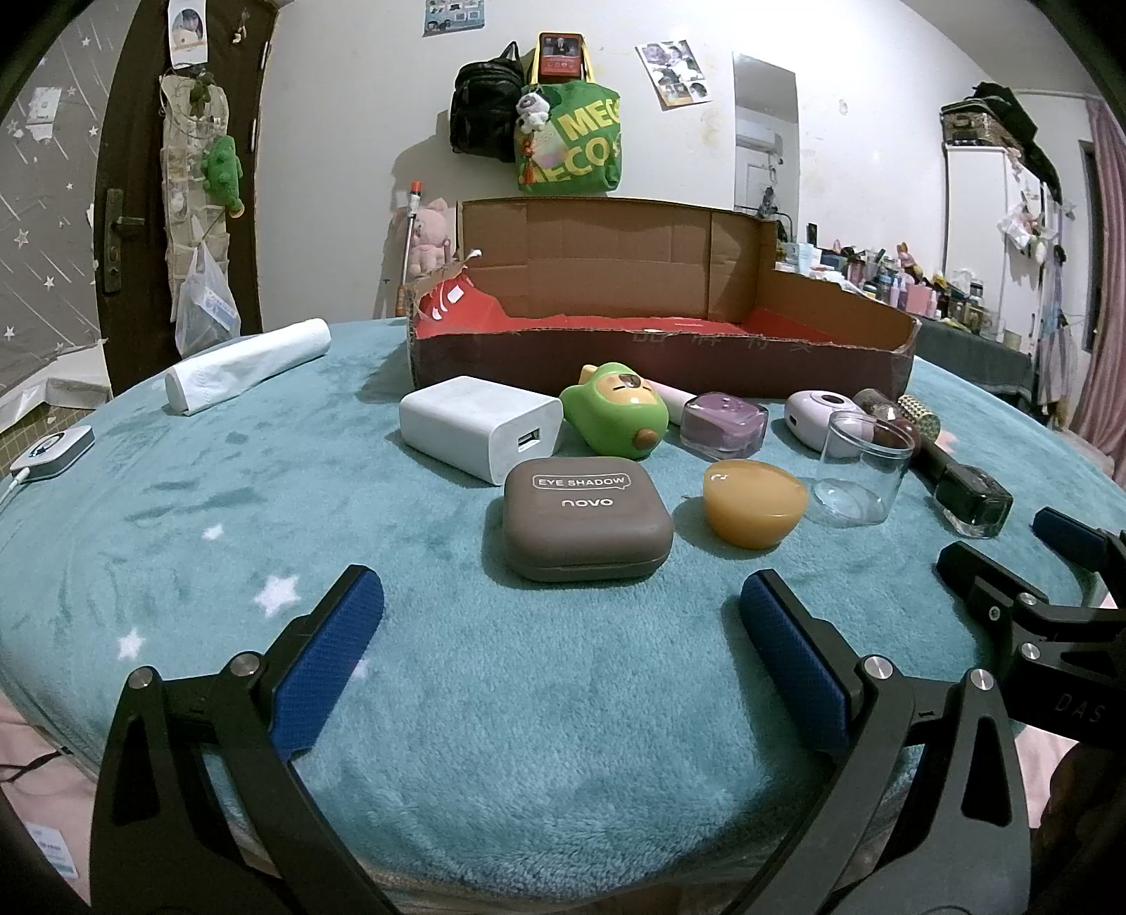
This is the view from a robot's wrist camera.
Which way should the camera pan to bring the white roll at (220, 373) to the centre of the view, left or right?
left
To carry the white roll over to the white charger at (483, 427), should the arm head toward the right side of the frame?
yes
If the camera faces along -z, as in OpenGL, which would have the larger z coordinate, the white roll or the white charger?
the white charger
